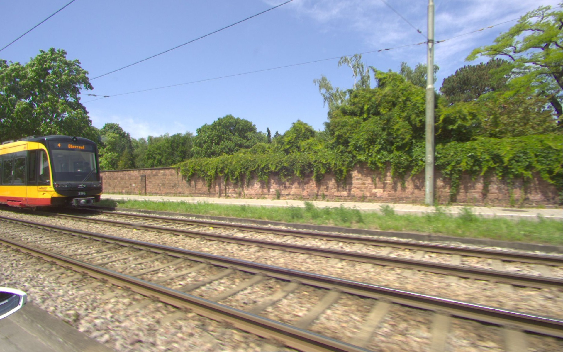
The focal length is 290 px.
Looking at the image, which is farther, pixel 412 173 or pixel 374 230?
pixel 412 173

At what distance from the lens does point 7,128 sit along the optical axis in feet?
99.2

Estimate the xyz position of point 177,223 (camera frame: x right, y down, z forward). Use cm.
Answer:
(-379, 149, 1049)

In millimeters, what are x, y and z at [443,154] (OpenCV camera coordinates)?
(6900, -1110, 12275)

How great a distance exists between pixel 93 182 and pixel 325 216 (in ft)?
35.9

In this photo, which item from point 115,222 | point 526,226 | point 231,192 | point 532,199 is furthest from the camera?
point 231,192

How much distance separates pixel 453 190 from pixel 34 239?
14665 millimetres

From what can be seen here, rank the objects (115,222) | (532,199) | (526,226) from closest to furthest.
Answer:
(526,226) → (115,222) → (532,199)

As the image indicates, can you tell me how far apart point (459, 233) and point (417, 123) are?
8.80 m

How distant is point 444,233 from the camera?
691 centimetres

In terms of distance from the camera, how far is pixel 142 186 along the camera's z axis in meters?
23.5

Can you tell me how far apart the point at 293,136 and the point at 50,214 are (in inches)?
487

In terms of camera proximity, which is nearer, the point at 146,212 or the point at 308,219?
the point at 308,219

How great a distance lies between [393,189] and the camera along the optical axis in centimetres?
1351

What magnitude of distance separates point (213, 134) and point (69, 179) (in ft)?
200

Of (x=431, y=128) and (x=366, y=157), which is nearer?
(x=431, y=128)

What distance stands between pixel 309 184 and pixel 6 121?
3433 cm

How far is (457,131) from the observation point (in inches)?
486

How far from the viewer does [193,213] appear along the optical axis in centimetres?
1149

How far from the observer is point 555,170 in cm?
1046

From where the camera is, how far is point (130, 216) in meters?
12.3

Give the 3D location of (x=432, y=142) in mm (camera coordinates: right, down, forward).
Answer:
(6319, -1592, 12115)

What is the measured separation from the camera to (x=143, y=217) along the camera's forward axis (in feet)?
38.4
